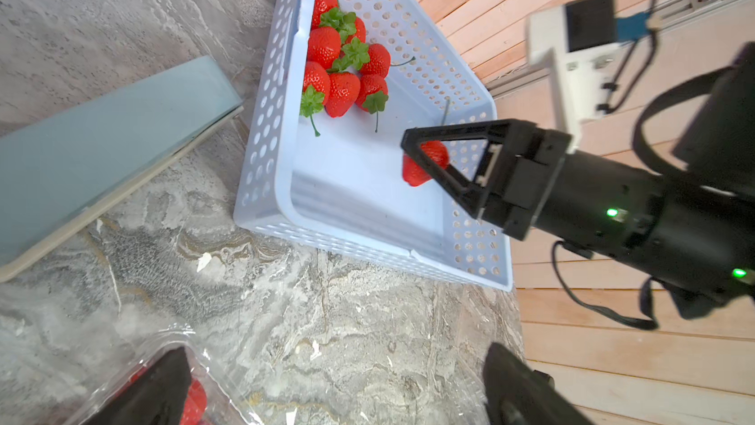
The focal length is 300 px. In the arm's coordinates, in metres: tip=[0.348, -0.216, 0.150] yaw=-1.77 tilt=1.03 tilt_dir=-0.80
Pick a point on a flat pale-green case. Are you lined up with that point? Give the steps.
Flat pale-green case: at (73, 163)
Spot straight below the gripper: (186, 325)
Offset right in the picture ≈ -0.072 m
Offset up in the picture ≈ 0.063 m
Picture right, in the arm's axes = (cos(yaw), sin(yaw)) = (cos(-1.77), sin(-1.77)) = (-0.198, -0.980)
Picture up, in the arm's axes = (-sin(yaw), cos(yaw)) = (0.980, -0.198)
Move = offset right · picture right + offset up · picture up = -0.072 · (-0.198, -0.980) + 0.063 · (0.980, -0.198) = (0.076, 0.058) m
New position = tip + move = (0.348, -0.216) + (0.076, 0.058) = (0.424, -0.158) m
Distance to move = √(0.076² + 0.058²) = 0.096 m
Lined up (within 0.02 m)? 0.096 ≥ 0.02, so no
